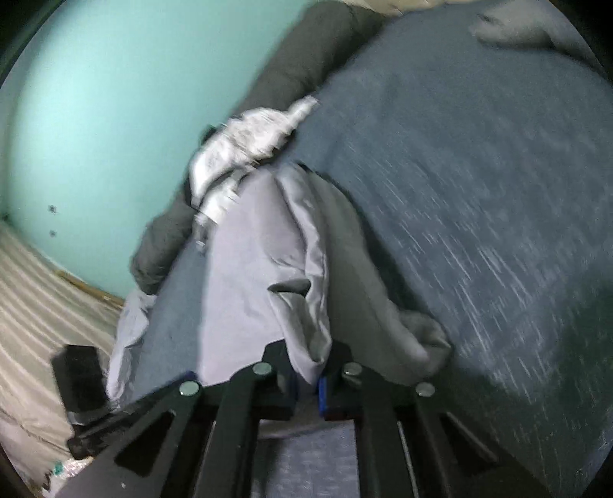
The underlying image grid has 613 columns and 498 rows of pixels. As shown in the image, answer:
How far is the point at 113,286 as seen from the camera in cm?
151.6

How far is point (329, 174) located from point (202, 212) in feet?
1.57

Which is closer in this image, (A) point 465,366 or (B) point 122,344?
(A) point 465,366

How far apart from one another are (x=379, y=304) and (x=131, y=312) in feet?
5.42

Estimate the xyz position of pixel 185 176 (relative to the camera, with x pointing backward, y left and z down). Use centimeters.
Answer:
(-92.6, 55.5, -40.0)

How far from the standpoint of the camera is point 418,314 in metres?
0.14

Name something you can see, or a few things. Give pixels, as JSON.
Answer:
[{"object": "turquoise wall", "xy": [134, 96]}]

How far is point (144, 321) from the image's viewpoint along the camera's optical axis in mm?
1087

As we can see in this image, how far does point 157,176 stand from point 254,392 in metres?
1.39

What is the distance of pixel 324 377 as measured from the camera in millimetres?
88

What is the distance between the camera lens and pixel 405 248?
17.8 cm

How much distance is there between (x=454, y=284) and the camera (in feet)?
0.43

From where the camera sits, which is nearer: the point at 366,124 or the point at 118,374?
the point at 366,124

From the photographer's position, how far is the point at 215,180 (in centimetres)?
66.0

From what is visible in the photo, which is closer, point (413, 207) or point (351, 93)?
point (413, 207)

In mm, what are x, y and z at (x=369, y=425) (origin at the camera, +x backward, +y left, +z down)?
(-57, -19, 49)

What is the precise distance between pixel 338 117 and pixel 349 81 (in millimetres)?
215

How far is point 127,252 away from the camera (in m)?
1.33
